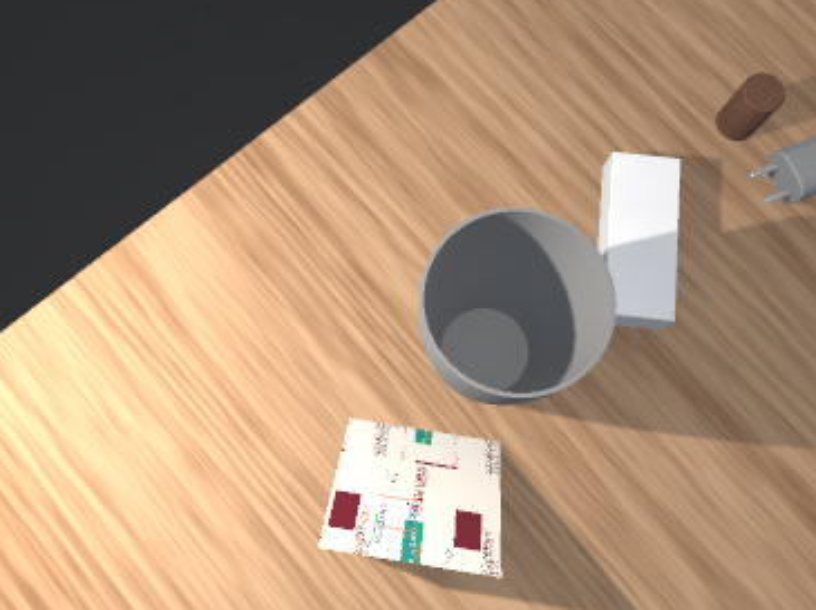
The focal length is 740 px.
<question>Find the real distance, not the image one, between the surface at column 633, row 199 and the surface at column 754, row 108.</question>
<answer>9.3 cm</answer>
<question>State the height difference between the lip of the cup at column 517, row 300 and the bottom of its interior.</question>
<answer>12.0 cm</answer>
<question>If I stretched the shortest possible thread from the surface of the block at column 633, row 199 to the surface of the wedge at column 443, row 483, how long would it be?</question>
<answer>9.9 cm</answer>
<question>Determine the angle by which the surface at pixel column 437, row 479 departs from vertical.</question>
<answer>47°</answer>
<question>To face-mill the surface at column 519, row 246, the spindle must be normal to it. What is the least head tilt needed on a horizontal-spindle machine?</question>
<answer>6°</answer>
